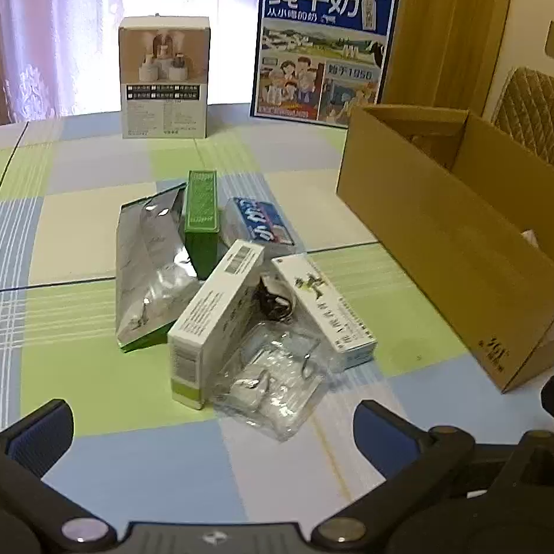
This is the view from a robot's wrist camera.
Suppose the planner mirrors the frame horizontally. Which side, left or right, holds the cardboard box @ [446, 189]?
left
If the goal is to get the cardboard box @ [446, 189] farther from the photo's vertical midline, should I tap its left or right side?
left
